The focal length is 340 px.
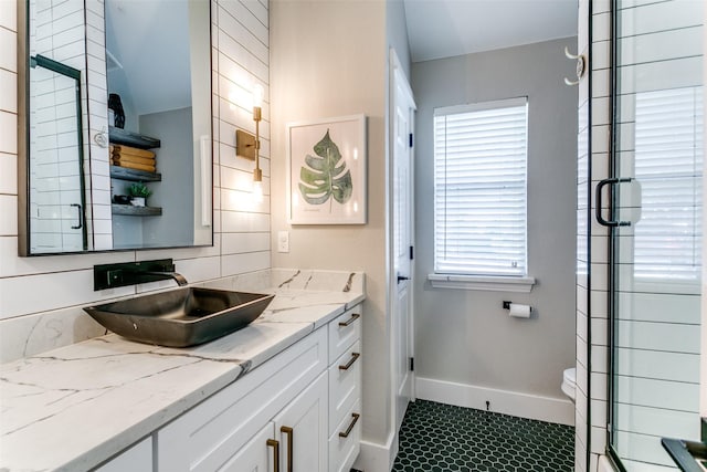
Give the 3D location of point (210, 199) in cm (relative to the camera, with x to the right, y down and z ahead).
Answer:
(-64, -16, 153)

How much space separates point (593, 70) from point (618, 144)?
1.00 ft

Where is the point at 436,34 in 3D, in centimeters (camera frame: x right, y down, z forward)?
(57, -138, 234)

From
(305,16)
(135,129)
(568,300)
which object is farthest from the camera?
(568,300)

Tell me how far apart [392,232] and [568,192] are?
1.27 m

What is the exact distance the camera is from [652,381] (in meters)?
1.21

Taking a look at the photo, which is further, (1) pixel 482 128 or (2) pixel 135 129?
(1) pixel 482 128

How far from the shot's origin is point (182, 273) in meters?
1.41

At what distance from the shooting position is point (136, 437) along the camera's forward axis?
60cm

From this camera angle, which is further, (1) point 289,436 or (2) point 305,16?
(2) point 305,16

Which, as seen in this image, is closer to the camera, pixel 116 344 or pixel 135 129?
pixel 116 344

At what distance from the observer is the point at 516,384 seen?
236 cm

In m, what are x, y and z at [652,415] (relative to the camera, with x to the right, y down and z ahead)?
(1.06, 0.63, 1.20)

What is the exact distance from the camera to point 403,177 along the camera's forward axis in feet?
7.36

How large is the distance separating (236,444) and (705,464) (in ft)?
3.33

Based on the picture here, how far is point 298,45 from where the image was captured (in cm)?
191

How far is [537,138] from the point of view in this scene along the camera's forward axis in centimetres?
227

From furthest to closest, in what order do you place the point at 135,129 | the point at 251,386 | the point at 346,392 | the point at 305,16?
the point at 305,16
the point at 346,392
the point at 135,129
the point at 251,386

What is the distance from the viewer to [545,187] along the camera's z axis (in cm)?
226

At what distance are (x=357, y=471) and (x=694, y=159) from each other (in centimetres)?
197

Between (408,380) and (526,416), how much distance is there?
82 cm

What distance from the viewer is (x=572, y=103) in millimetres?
2191

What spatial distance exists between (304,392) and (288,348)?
0.69ft
